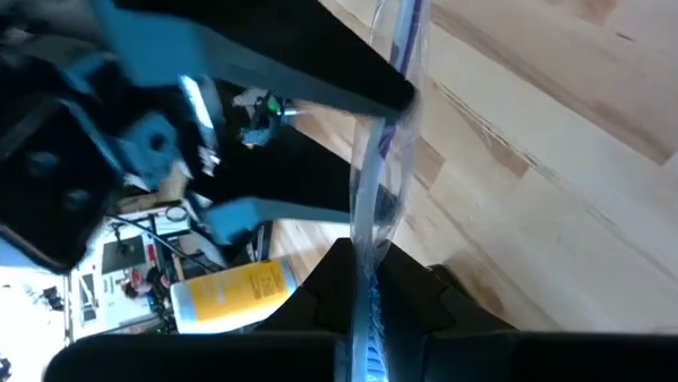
Depth of the surface at (506, 169) from the viewer? 27 centimetres
Depth of the surface at (71, 196) from the viewer? 12 centimetres
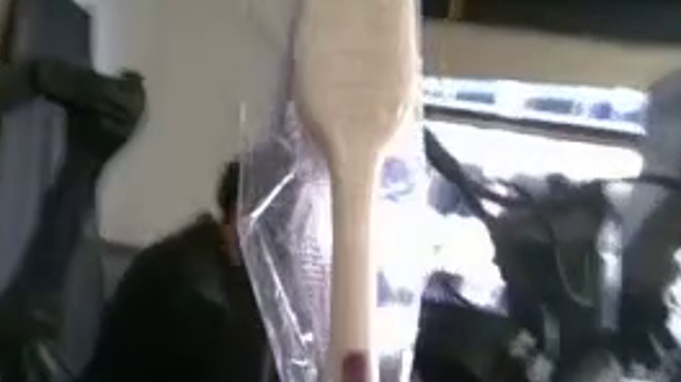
Depth of the surface at (354, 11) from the viewer? 10 centimetres
Depth of the surface at (444, 308) from the viewer? 42 centimetres
